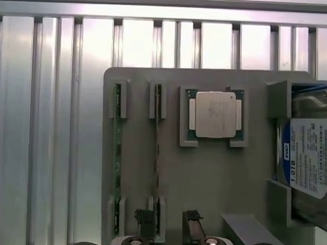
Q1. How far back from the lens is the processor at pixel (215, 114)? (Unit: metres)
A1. 0.266 m

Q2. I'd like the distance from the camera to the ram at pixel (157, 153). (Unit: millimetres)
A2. 271 mm

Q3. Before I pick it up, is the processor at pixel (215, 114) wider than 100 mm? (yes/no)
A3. no

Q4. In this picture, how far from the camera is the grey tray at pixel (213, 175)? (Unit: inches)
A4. 10.9 in

